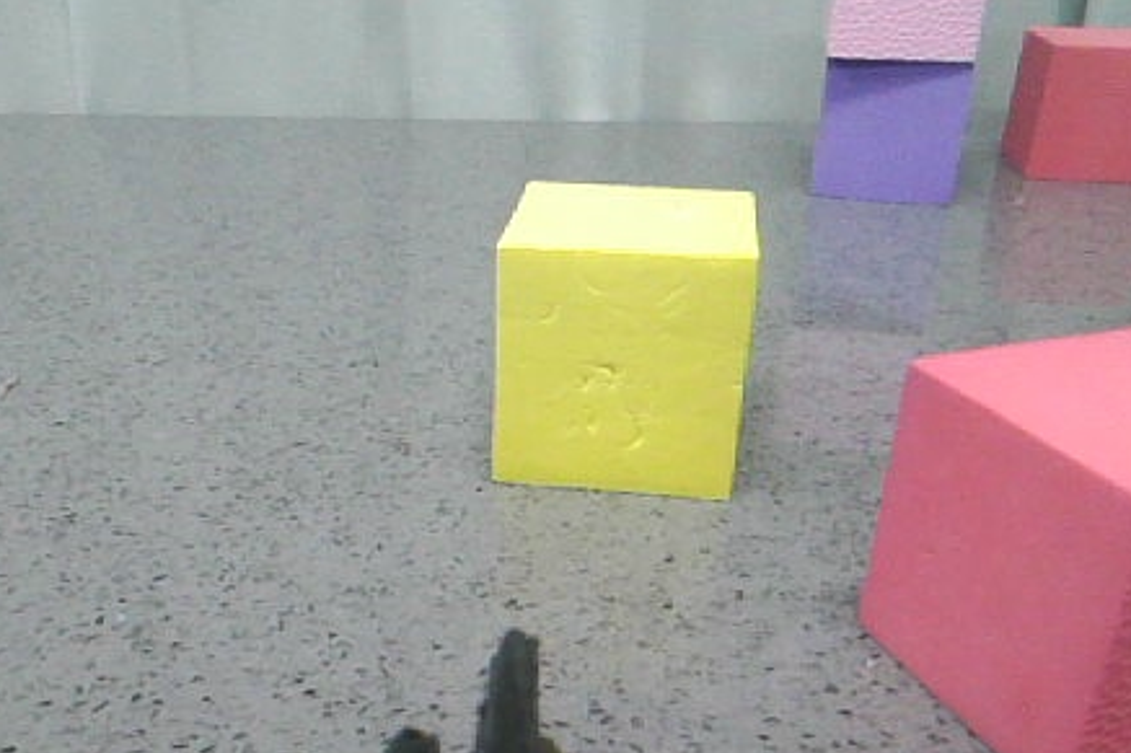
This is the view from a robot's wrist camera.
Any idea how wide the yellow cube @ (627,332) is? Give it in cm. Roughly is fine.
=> About 6 centimeters.
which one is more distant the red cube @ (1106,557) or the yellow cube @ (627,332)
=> The yellow cube.
